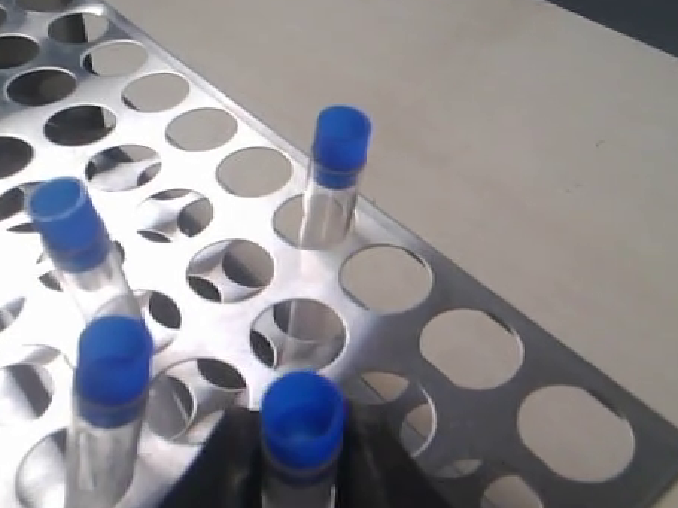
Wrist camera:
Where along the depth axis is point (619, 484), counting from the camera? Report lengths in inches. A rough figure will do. Approximately 5 in.
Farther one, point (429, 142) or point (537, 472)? Point (429, 142).
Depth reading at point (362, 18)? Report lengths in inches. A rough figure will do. Approximately 17 in.
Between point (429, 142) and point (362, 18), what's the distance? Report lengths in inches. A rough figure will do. Approximately 5 in.
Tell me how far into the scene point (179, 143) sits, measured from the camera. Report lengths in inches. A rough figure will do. Approximately 9 in.
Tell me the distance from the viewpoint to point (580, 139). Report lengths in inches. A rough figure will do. Approximately 14 in.
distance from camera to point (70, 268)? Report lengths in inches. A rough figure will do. Approximately 6 in.
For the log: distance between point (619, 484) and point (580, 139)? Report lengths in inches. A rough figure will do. Approximately 10 in.
